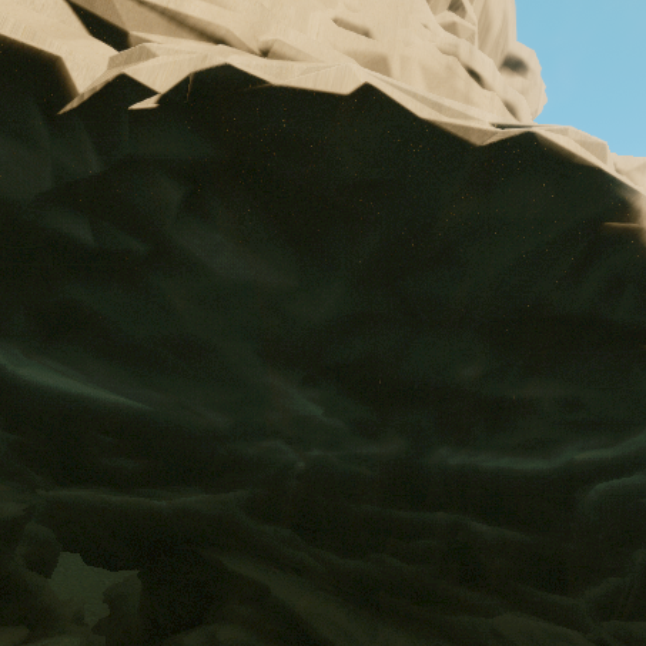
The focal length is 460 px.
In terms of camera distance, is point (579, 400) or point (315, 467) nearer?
point (579, 400)

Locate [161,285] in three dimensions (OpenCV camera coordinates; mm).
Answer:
(-2050, -475, 5915)

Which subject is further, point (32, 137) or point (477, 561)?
point (477, 561)

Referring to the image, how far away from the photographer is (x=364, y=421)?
7.47 metres

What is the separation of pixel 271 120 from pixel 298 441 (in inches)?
257

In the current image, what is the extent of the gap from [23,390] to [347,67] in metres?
8.41

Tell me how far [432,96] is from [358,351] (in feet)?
11.2

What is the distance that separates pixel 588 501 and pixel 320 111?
957 centimetres

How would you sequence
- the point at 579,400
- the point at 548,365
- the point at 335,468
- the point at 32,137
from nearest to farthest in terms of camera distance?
the point at 32,137, the point at 548,365, the point at 579,400, the point at 335,468

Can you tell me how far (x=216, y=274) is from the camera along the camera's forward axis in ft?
18.8

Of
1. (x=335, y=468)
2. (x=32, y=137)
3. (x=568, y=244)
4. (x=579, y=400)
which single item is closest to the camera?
(x=32, y=137)

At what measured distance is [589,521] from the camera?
8.94m

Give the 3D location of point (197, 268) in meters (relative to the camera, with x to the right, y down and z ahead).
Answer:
(-1.53, -0.67, 5.66)

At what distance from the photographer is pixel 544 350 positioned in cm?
620

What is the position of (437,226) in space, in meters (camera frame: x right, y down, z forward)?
(1.34, -1.13, 5.26)

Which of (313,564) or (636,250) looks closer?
(636,250)

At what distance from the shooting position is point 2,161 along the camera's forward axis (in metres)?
5.29

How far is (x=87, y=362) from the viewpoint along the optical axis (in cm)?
698

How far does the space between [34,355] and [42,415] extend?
320 centimetres

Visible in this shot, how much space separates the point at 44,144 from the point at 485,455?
8288 millimetres

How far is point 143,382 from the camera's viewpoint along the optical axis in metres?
7.54

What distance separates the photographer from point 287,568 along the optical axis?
43.0ft

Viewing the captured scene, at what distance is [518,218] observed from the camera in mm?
5242
